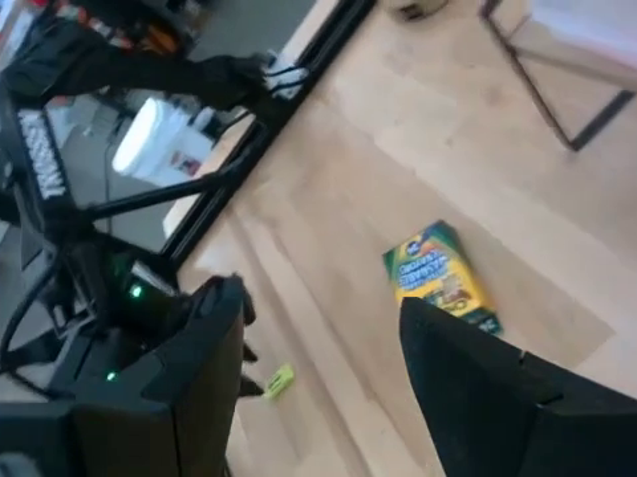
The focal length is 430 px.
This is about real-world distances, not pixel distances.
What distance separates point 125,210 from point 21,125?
32.9cm

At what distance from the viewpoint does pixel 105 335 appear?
0.350 metres

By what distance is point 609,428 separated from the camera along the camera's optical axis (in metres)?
0.049

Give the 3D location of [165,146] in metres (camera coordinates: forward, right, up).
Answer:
(2.142, -0.792, 0.474)

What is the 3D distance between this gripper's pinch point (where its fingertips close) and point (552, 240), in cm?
33.2

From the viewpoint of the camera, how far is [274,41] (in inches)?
110.62

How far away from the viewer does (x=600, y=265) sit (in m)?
0.347

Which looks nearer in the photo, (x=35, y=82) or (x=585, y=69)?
(x=585, y=69)

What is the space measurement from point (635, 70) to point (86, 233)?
1.318ft

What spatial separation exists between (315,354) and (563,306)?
262mm

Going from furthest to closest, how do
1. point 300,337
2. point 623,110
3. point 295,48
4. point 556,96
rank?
point 295,48, point 300,337, point 556,96, point 623,110

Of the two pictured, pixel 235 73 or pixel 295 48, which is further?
pixel 295 48

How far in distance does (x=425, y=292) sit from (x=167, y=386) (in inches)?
14.52

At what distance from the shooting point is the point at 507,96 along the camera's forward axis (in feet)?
1.506

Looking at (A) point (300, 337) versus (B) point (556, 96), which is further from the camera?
(A) point (300, 337)

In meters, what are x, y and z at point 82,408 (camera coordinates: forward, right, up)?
(0.035, -0.020, -0.015)

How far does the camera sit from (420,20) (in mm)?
596

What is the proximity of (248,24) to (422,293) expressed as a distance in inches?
130.81

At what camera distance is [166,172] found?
2.258 metres

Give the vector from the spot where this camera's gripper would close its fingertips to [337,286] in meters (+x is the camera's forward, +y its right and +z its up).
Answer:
(0.412, 0.021, -0.039)

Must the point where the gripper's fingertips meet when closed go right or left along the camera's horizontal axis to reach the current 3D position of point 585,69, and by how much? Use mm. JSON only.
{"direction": "right", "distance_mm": 151}

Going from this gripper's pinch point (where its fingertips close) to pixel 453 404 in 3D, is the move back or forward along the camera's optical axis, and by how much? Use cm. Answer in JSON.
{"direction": "back", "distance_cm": 2.7}

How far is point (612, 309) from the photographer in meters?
0.331

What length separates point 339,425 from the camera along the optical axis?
44.8cm

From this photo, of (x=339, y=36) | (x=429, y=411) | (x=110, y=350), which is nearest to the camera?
(x=429, y=411)

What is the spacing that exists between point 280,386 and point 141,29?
158.16 inches

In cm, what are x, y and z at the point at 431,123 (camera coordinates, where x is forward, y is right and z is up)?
(51.5, 13.1, 13.4)
